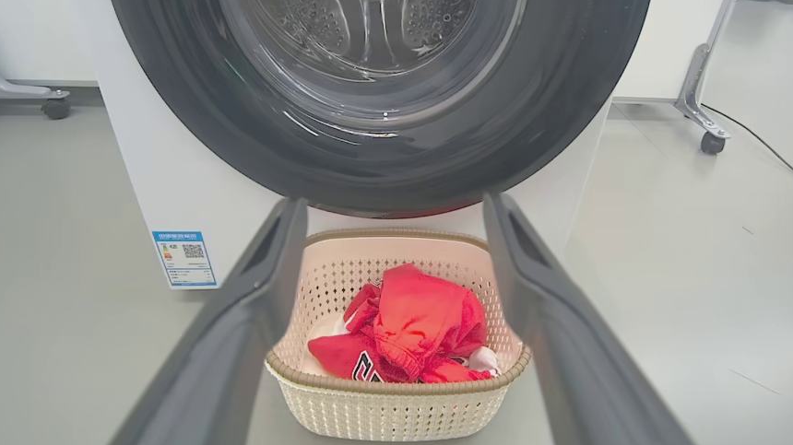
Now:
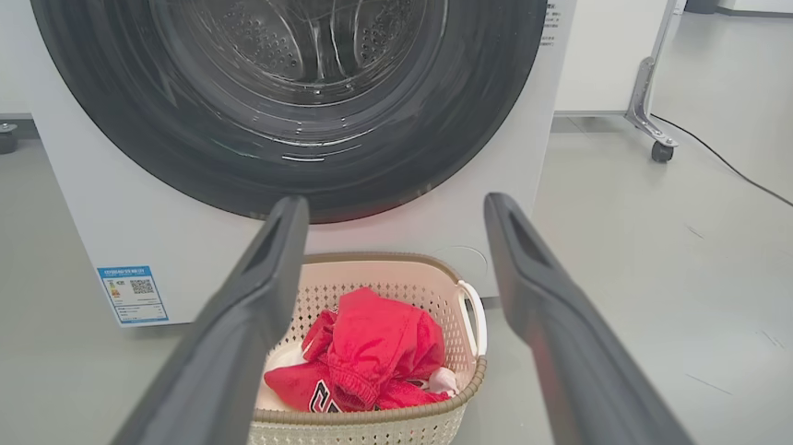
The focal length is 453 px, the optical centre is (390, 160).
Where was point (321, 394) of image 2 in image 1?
[364, 365]
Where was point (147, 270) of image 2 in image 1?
[198, 236]
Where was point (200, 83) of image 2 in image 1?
[257, 54]
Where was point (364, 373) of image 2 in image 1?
[410, 346]
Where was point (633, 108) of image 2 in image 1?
[684, 96]
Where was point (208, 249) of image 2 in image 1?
[256, 218]
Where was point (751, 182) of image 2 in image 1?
out of view
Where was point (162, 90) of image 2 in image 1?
[221, 60]
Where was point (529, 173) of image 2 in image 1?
[581, 158]
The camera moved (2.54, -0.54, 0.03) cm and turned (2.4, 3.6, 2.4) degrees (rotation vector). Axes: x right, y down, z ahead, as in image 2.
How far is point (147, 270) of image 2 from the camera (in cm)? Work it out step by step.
Match in image 1: (198, 236)
Lens distortion: small
With the camera's turn undone = (198, 236) rotated by (-2.4, -3.6, -2.4) degrees = (166, 267)
Shift in x = 166 - 147 = 19 px
Pixels from centre = 166 - 390 = -224 px
Depth = (focal length * move right - pixels from centre * move ahead) / shift = (453 * 2.54 - (-224) * 0.03) / 19 = (1150.62 - (-6.72)) / 19 = 1157.34 / 19 = 60.9 cm
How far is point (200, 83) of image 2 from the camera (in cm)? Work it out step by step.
Match in image 1: (257, 54)
Lens distortion: small
With the camera's turn undone = (257, 54) rotated by (-2.4, -3.6, -2.4) degrees = (223, 78)
Shift in x = 223 - 200 = 23 px
Pixels from centre = 223 - 390 = -167 px
Depth = (focal length * move right - pixels from centre * move ahead) / shift = (453 * 2.54 - (-167) * 0.03) / 23 = (1150.62 - (-5.01)) / 23 = 1155.63 / 23 = 50.2 cm
